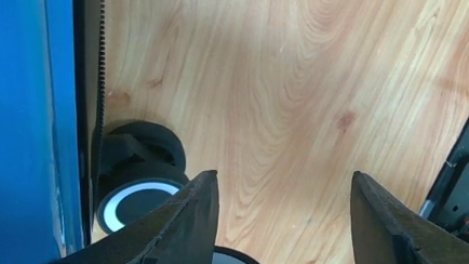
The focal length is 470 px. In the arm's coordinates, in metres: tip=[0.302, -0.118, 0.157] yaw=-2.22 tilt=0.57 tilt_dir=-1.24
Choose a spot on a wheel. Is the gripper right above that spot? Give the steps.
Wheel: pixel (139, 186)
Where the gripper would land: (197, 52)
Gap right in the image ≈ -0.043 m
Gap up in the image ≈ -0.056 m
Image right, in the arm's axes = (cos(yaw), sin(yaw)) = (cos(-2.22), sin(-2.22)) = (-0.605, -0.797)
Image up, in the arm's axes = (-sin(yaw), cos(yaw)) = (0.797, -0.605)
Move = gap right × image right + gap up × image up = -0.043 × (-0.605, -0.797) + (-0.056) × (0.797, -0.605) = (-0.019, 0.068) m
Goal = tip + move = (0.302, -0.118) + (-0.019, 0.068) = (0.283, -0.050) m
Distance to move = √((-0.019)² + 0.068²) = 0.071 m
Lined up (within 0.02 m)? 0.071 ≥ 0.02, so no
